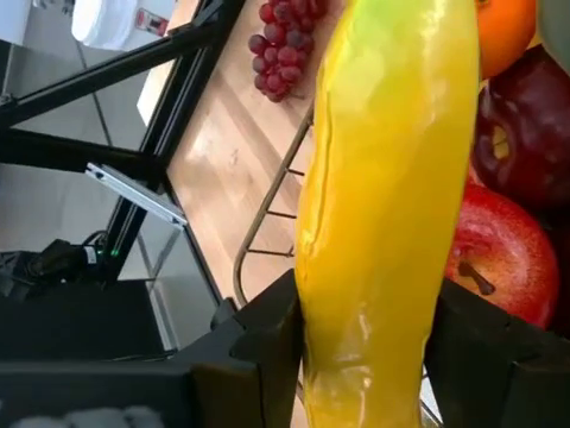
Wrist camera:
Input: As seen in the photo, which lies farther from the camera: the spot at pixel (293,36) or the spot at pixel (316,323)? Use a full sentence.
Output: Out of the spot at pixel (293,36) and the spot at pixel (316,323), the one further from the camera is the spot at pixel (293,36).
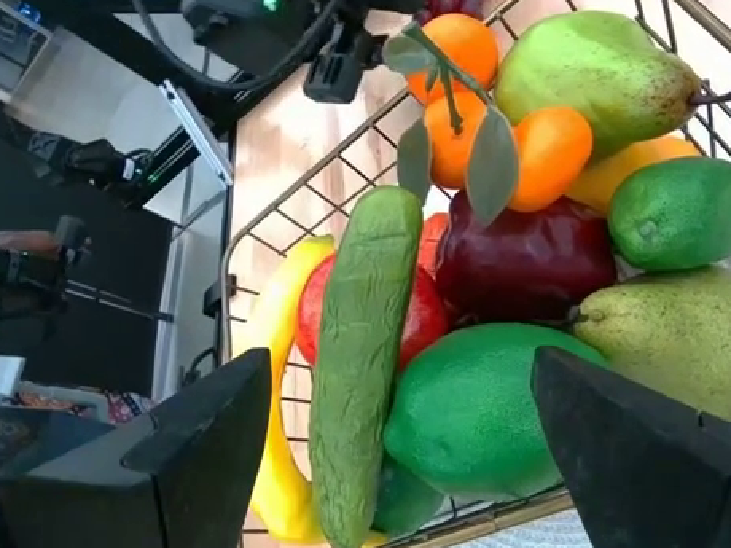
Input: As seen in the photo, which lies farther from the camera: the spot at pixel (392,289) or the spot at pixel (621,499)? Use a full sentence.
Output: Out of the spot at pixel (392,289) and the spot at pixel (621,499), the one further from the camera is the spot at pixel (392,289).
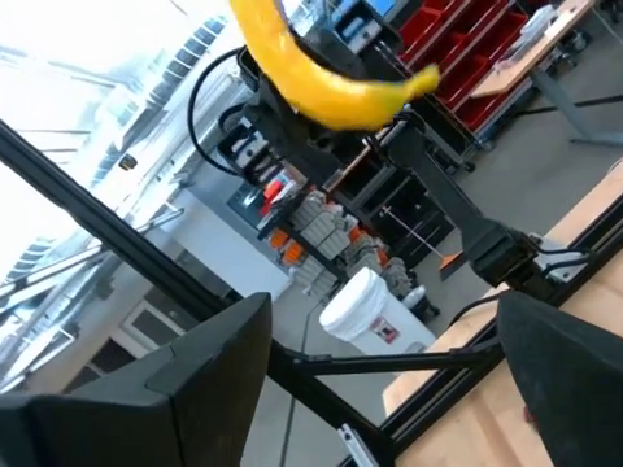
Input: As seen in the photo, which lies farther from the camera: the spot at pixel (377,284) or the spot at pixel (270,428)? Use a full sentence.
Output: Out of the spot at pixel (377,284) and the spot at pixel (270,428), the one further from the camera is the spot at pixel (270,428).
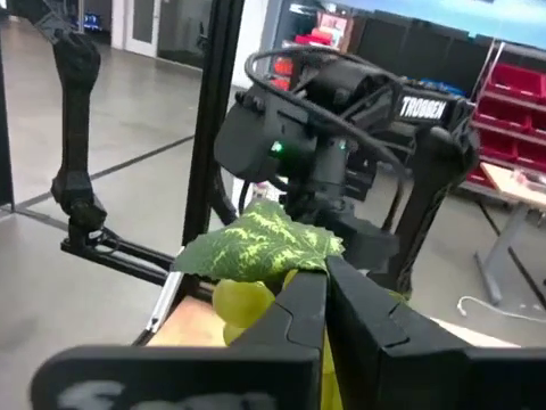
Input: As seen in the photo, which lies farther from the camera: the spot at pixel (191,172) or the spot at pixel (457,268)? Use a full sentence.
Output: Out of the spot at pixel (191,172) and the spot at pixel (457,268), the one further from the camera is the spot at pixel (457,268).
